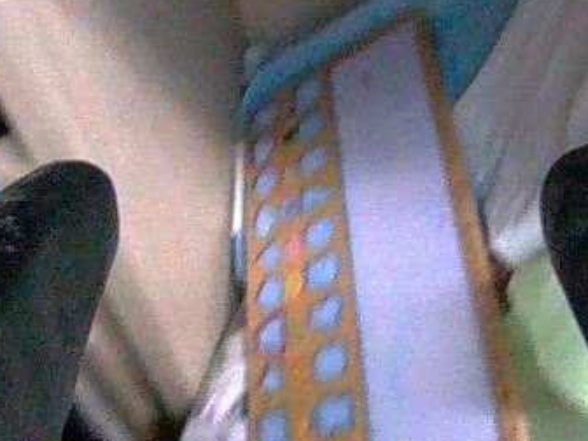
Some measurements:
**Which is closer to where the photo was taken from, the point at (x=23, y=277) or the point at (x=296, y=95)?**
the point at (x=23, y=277)

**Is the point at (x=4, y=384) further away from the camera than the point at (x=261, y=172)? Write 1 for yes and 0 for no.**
0

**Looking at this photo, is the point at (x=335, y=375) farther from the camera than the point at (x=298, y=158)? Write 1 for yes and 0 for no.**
0

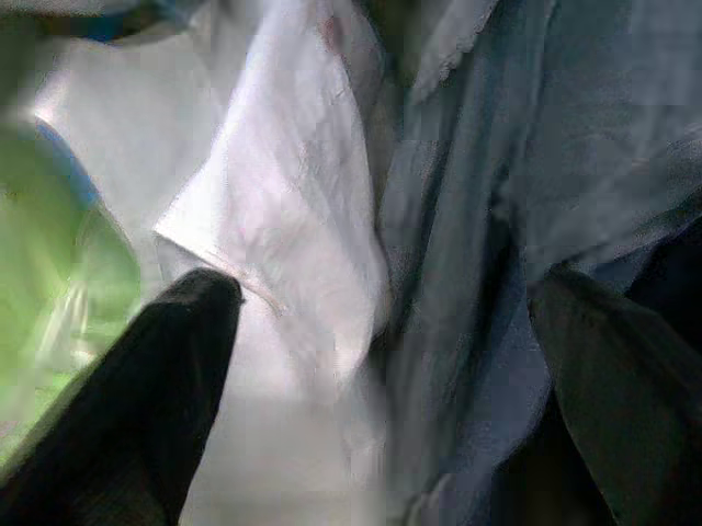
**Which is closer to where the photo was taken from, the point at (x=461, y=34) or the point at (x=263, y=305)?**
the point at (x=263, y=305)

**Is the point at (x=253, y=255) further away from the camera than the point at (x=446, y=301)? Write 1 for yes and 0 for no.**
0

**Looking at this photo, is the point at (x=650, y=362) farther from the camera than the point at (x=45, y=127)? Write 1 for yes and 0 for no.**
0

